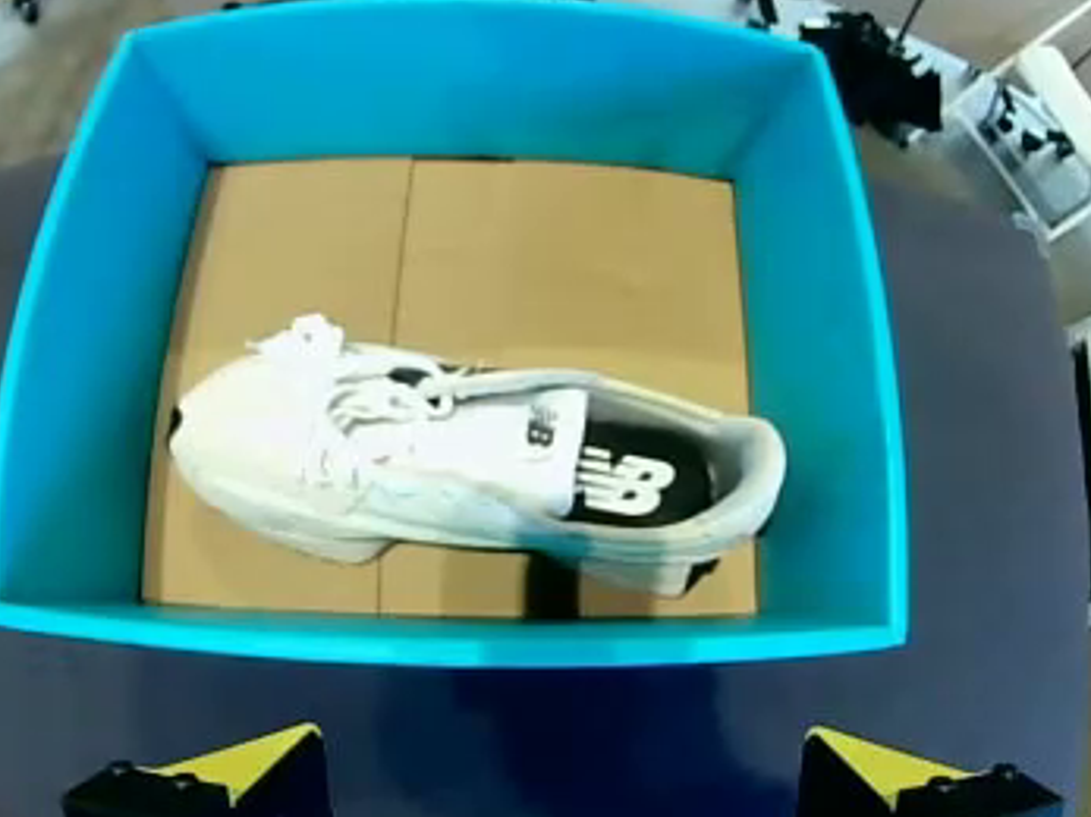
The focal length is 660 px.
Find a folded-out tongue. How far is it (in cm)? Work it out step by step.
Location: (517, 447)
Edges: (423, 432), (575, 453)
Apparent size = sqrt((575 - 423)^2 + (453 - 432)^2) = 153 px
Real size ≈ 6.3 cm
Depth = focal length * real size / apparent size = 660 * 6.3 / 153 = 27.2 cm
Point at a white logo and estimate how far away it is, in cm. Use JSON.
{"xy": [630, 482], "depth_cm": 32.1}
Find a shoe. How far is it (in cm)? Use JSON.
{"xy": [337, 447], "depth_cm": 26.4}
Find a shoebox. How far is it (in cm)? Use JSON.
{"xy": [378, 89], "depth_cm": 30.9}
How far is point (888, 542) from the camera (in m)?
0.242
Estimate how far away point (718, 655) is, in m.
0.222
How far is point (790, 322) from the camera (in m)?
0.329
